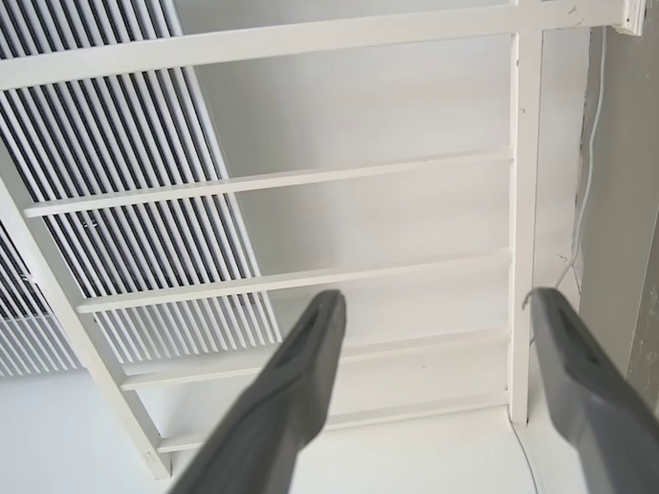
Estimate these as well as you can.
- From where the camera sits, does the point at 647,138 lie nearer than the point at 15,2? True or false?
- True
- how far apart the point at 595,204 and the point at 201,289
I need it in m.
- Around 0.778m
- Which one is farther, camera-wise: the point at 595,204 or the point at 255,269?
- The point at 255,269
